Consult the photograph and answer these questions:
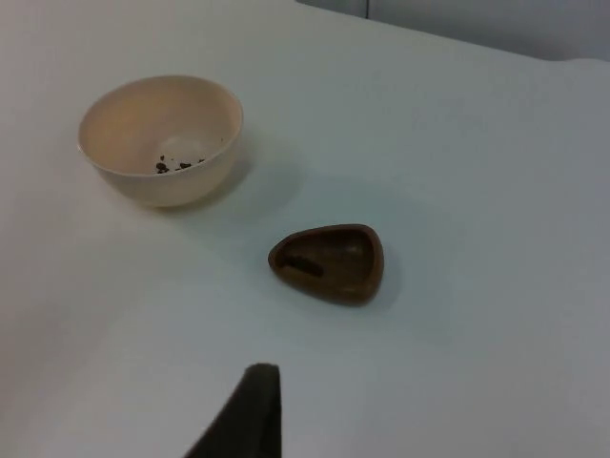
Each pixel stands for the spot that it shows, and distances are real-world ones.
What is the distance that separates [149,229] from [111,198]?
60 millimetres

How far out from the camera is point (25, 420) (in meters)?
0.42

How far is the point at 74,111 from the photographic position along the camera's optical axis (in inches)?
25.71

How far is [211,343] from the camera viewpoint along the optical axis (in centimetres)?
45.2

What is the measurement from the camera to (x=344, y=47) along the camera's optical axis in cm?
72.5

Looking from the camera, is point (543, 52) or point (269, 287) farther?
point (543, 52)

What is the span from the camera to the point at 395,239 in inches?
20.33

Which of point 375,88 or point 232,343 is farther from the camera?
point 375,88

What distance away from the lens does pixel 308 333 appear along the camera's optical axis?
1.491ft

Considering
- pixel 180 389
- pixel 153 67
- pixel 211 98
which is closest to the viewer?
pixel 180 389

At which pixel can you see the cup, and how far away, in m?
(342, 262), 0.493 m

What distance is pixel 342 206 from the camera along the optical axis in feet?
1.79

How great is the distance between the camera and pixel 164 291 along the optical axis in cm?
48.6

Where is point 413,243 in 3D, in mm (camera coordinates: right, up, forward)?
(96, 2, 512)

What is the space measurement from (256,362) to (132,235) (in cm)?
17.8

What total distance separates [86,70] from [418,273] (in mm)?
481

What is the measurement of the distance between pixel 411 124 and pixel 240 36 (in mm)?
271

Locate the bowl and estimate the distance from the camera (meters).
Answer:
[172, 180], 0.486 meters

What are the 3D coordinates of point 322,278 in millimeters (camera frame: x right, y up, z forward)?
(15, -27, 475)
